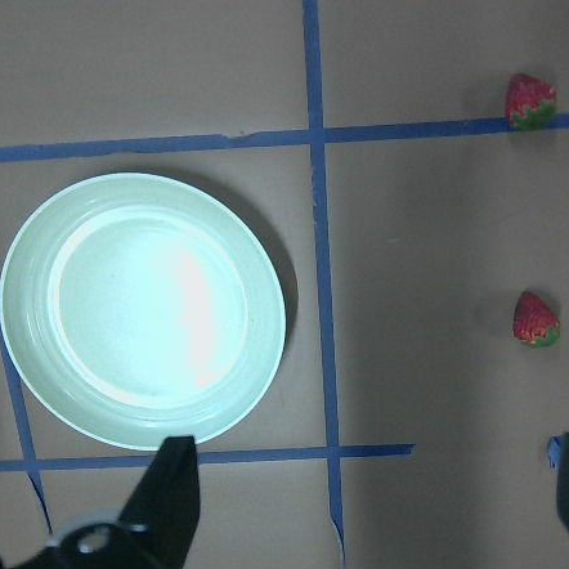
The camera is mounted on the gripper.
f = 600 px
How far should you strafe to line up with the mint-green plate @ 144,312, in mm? 154 millimetres left
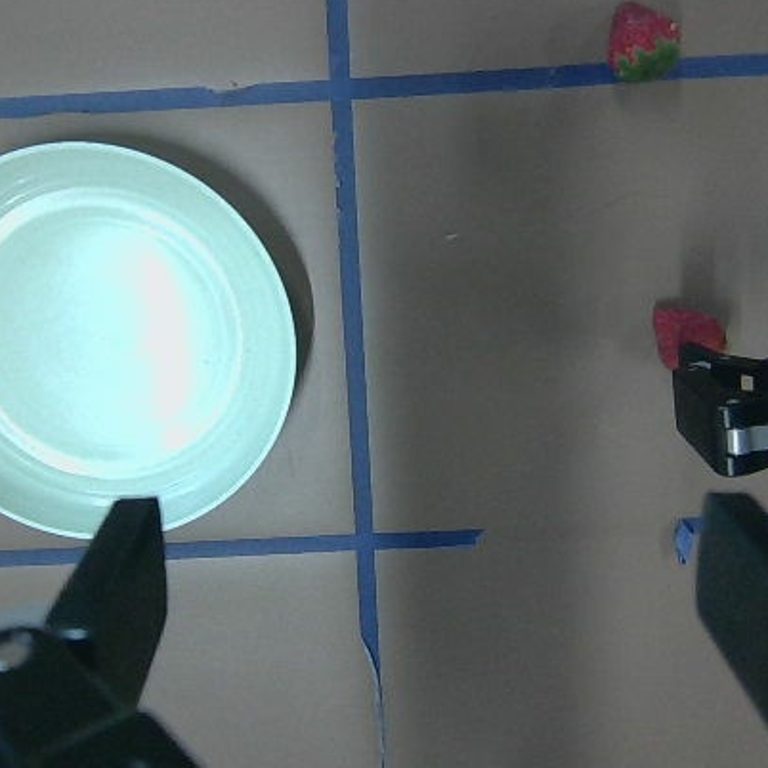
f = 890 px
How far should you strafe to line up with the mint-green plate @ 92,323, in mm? 154 millimetres left
